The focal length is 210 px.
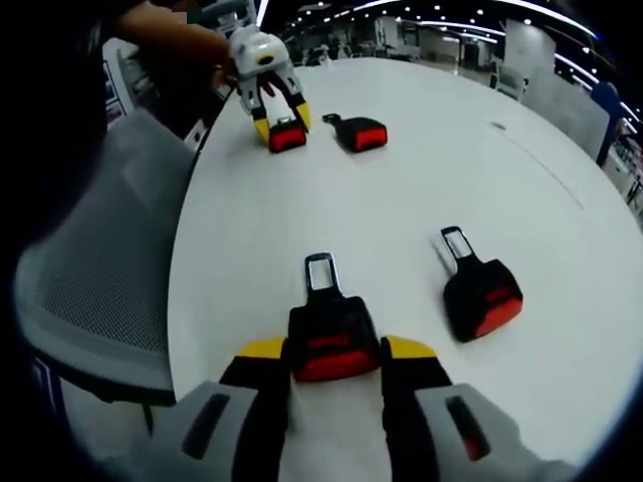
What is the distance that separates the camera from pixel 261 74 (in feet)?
0.799

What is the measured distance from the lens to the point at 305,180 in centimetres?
22.6

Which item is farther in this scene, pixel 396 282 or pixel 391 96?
pixel 391 96

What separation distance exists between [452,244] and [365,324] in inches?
4.00

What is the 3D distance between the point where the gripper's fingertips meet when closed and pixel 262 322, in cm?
5.3

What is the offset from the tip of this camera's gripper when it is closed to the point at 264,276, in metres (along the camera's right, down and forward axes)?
(-0.055, -0.038, 0.036)

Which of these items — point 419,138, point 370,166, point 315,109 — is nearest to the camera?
point 370,166

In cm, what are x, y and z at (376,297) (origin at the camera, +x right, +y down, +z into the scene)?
(3.2, 3.5, 13.9)

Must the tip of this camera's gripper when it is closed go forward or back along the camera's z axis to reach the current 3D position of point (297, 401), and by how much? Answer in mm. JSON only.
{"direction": "back", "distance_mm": 20}

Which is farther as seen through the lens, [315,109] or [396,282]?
[315,109]

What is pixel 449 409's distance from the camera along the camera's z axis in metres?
0.046

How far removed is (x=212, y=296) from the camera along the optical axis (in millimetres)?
157

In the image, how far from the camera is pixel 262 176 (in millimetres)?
246

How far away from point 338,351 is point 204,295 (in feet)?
0.418

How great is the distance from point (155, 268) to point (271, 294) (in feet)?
0.526

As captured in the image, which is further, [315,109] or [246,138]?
[315,109]

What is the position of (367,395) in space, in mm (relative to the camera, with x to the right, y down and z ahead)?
(23, 88, 103)

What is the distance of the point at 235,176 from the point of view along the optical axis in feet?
0.852

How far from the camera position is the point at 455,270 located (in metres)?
0.140

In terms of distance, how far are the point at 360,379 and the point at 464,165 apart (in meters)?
0.258

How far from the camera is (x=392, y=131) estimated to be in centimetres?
27.5

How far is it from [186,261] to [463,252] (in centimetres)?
25.9

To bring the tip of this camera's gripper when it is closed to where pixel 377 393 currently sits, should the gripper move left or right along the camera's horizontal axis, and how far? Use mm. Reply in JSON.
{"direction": "right", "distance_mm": 25}

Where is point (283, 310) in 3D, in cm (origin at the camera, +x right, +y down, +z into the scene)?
(-3.2, 4.5, 14.3)

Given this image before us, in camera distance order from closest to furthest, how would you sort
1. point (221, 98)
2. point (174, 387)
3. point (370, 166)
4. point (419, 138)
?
point (174, 387), point (370, 166), point (419, 138), point (221, 98)

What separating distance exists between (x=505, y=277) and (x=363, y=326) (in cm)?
9.6

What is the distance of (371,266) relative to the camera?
0.504 ft
